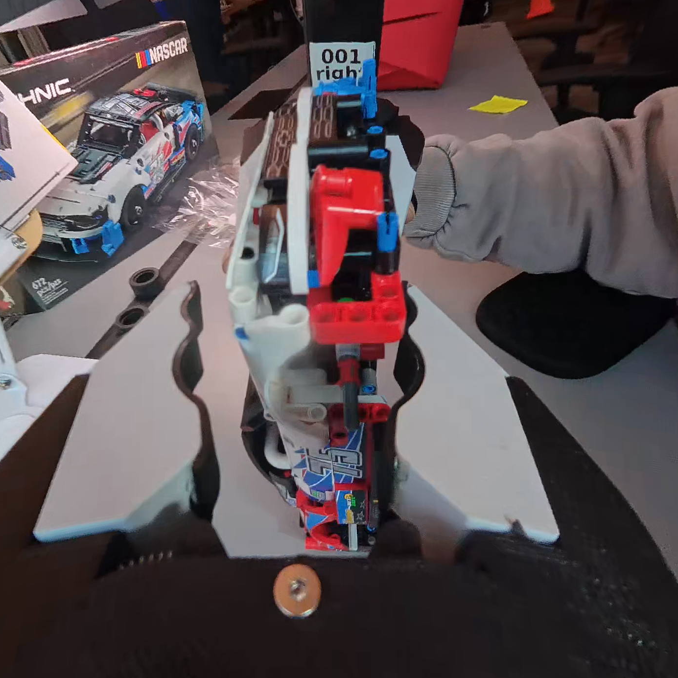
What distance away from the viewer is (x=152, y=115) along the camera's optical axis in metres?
0.530

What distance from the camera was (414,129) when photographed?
0.225m

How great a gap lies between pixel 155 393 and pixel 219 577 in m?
0.043

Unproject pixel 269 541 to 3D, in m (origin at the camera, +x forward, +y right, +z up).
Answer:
(0.295, -0.055, -0.148)

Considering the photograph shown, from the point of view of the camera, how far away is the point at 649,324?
15.86 inches

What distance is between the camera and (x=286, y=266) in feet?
0.341

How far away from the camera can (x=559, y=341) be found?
390 millimetres

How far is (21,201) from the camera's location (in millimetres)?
335

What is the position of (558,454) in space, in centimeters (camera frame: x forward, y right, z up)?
(7.9, 3.9, -2.1)

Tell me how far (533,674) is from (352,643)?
2.0 cm

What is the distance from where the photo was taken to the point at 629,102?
0.924 m

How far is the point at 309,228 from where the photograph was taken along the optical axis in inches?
4.09

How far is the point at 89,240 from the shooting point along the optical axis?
1.695ft

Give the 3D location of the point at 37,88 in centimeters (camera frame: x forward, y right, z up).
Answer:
(40.3, -34.8, 28.8)
